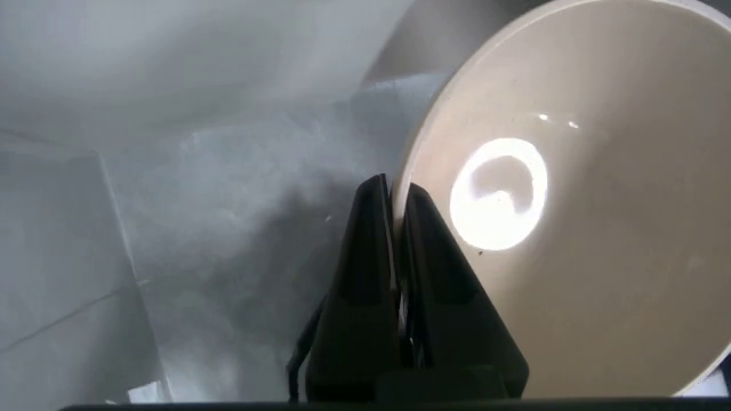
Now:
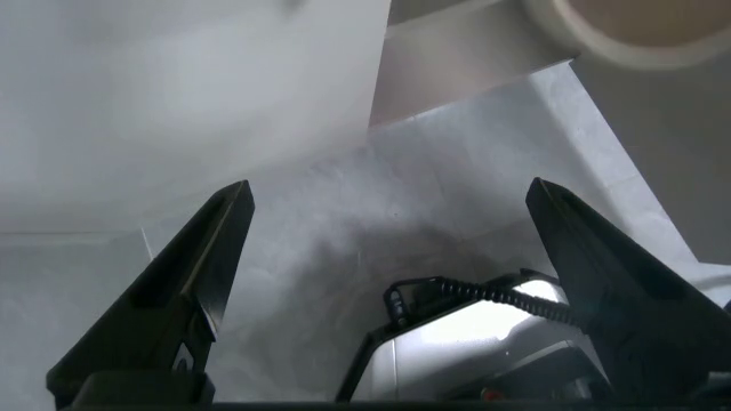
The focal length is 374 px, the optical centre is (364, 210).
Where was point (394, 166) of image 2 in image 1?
[369, 126]
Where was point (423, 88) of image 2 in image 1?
[410, 53]
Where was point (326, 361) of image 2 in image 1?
[284, 306]
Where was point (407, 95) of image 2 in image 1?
[394, 57]
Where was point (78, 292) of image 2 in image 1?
[38, 207]
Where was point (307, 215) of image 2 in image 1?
[280, 162]
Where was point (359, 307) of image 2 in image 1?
[322, 257]
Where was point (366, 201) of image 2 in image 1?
[339, 156]
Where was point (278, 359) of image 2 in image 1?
[237, 300]
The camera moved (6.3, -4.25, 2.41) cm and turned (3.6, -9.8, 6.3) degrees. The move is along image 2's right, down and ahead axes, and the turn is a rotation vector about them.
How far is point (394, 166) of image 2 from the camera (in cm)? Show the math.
Same point in image 1: (369, 126)
Lens distortion: small
With the camera's turn undone = (369, 126) rotated by (-3.6, 9.8, -6.3) degrees = (425, 146)
Disparity in x = 425 - 394 = 31 px
Pixels from centre = 425 - 364 = 61 px
Depth = (focal length × move right - pixels from centre × move ahead) / disparity = (374 × 6.3 - 61 × 2.41) / 31 = (2356.2 - 147.01) / 31 = 2209.19 / 31 = 71.3 cm
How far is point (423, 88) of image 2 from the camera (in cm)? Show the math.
Same point in image 1: (410, 53)
Lens distortion: small
With the camera's turn undone = (410, 53) rotated by (-3.6, 9.8, -6.3) degrees = (458, 68)
Disparity in x = 458 - 423 = 35 px
Pixels from centre = 458 - 364 = 94 px
Depth = (focal length × move right - pixels from centre × move ahead) / disparity = (374 × 6.3 - 94 × 2.41) / 35 = (2356.2 - 226.54) / 35 = 2129.66 / 35 = 60.8 cm
